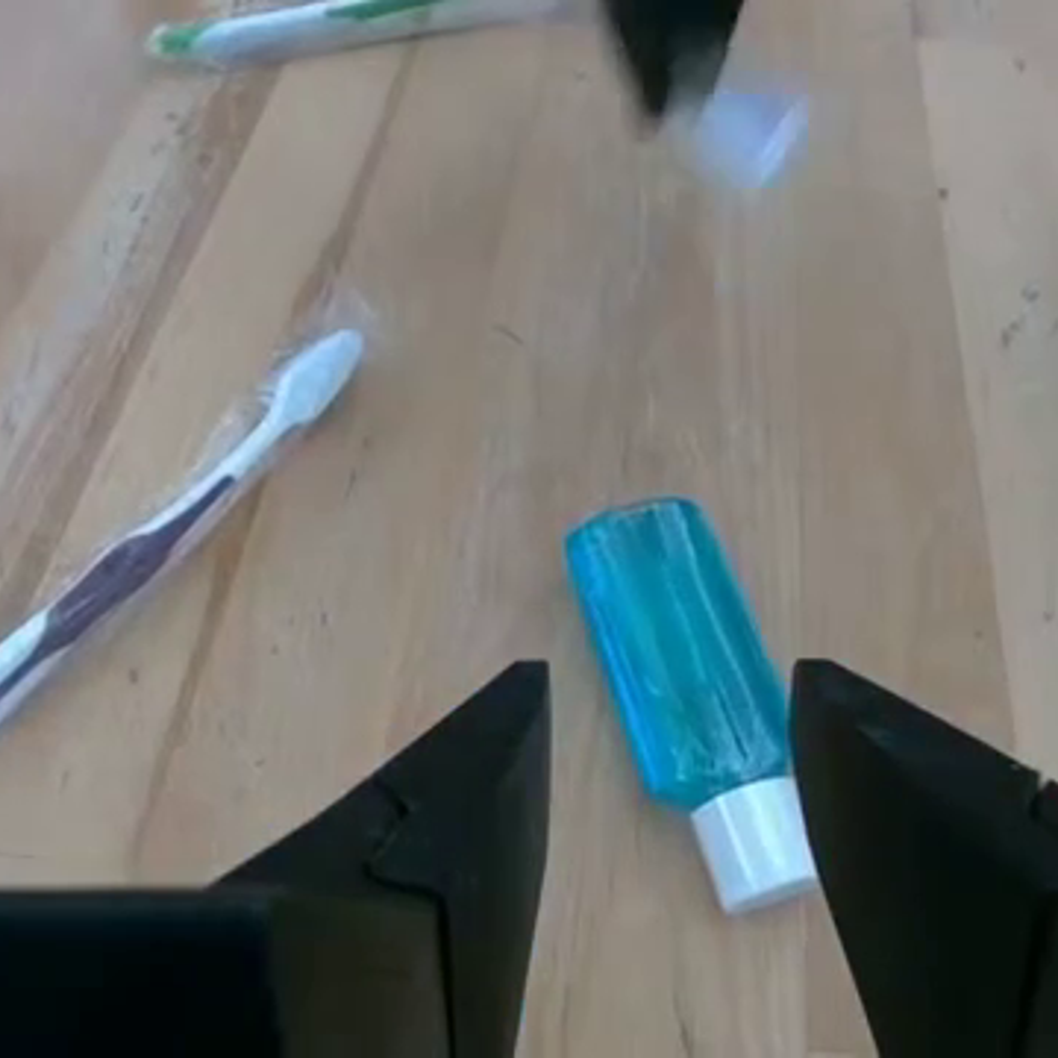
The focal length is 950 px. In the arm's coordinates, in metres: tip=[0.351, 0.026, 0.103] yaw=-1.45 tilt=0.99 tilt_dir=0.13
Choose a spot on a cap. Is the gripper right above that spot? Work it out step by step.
Cap: at (745, 824)
Going straight down, the gripper lands at: (634, 922)
Offset right in the image: about 0.021 m
Offset up in the image: about 0.014 m
Image right, in the arm's axes = (cos(yaw), sin(yaw)) = (cos(-1.45), sin(-1.45)) = (0.121, -0.993)
Image up, in the arm's axes = (-sin(yaw), cos(yaw)) = (0.993, 0.121)
Move = offset right * image right + offset up * image up = 0.021 * (0.121, -0.993) + 0.014 * (0.993, 0.121) = (0.016, -0.019) m
Goal = tip + move = (0.351, 0.026) + (0.016, -0.019) = (0.367, 0.007) m
Length of the move = sqrt(0.016^2 + (-0.019)^2) = 0.025 m
Lined up (within 0.02 m)? 0.025 >= 0.02, so no
